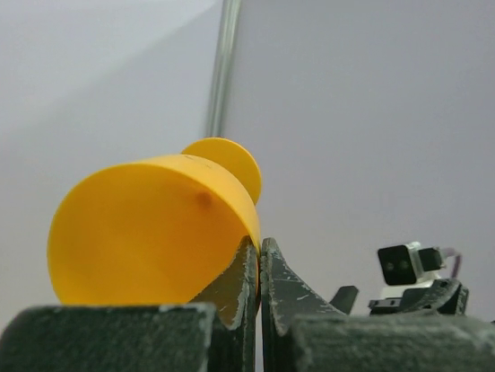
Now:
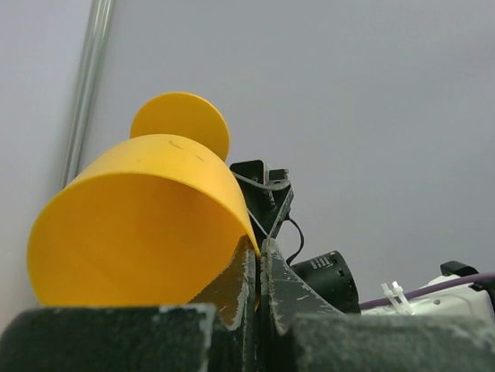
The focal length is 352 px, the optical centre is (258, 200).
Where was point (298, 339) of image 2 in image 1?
on the gripper
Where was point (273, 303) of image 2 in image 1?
on the gripper
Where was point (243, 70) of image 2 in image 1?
[360, 78]
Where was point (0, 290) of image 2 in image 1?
hidden
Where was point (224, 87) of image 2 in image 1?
[341, 98]
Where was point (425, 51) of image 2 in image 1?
out of view
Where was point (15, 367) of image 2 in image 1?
on the gripper
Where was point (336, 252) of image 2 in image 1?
moved
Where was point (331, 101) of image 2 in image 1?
[461, 99]
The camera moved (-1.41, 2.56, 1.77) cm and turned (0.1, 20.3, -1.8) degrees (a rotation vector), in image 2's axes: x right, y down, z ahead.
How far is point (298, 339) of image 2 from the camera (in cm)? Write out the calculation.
In image 1: it moves with the camera, so can't triangulate
Depth by eye ~ 3.5 cm
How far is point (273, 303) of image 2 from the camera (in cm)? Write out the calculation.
In image 1: it moves with the camera, so can't triangulate
Depth by eye ~ 8.0 cm
